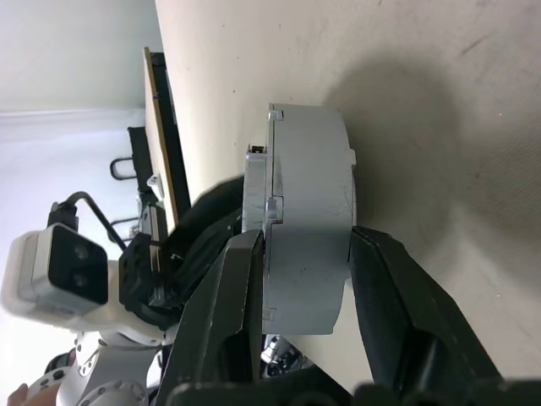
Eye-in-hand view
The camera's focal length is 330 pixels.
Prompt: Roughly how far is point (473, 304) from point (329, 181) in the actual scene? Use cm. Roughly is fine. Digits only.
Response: 6

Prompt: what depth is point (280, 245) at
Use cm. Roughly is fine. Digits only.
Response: 10

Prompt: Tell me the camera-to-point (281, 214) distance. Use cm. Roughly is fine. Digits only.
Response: 10

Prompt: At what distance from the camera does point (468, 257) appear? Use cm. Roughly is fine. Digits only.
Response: 9

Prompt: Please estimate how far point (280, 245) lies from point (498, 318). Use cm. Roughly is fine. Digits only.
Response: 6

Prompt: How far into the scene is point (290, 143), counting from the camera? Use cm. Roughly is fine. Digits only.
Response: 10

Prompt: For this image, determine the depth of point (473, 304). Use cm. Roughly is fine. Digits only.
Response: 10

